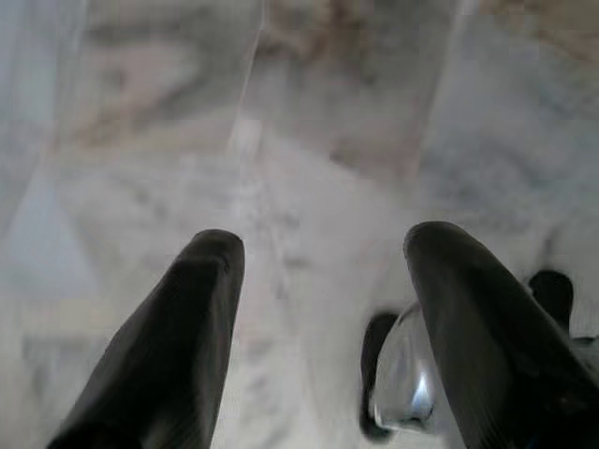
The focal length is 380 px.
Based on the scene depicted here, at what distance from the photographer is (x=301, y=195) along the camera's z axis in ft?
2.06

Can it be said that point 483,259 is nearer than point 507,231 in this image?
Yes

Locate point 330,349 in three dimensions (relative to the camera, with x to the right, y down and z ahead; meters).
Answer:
(0.045, 0.203, 0.620)

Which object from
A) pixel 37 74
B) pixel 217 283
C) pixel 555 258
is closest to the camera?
pixel 217 283

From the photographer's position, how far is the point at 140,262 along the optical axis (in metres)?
0.65

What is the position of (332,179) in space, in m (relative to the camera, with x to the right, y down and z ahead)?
(0.049, -0.076, 0.624)

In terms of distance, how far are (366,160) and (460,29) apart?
0.27m

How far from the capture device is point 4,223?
68.4 cm

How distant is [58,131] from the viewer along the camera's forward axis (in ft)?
2.32

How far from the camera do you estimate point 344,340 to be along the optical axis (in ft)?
2.03

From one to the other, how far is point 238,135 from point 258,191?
0.10 m

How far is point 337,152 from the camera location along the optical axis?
62.4 cm

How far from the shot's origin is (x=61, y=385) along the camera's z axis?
0.66 metres

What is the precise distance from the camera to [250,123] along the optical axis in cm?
63.6

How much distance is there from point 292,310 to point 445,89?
44.2 cm

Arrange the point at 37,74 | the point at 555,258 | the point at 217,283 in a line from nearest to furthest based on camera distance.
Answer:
the point at 217,283 → the point at 555,258 → the point at 37,74

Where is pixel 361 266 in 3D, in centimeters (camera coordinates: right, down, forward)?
(9.6, 6.6, 61.9)

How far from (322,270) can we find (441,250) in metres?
0.54

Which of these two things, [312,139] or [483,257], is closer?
[483,257]

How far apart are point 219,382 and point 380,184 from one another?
1.874 feet

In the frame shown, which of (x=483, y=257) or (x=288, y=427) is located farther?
(x=288, y=427)

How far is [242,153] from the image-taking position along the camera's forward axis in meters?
0.64

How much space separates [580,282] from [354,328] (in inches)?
14.35
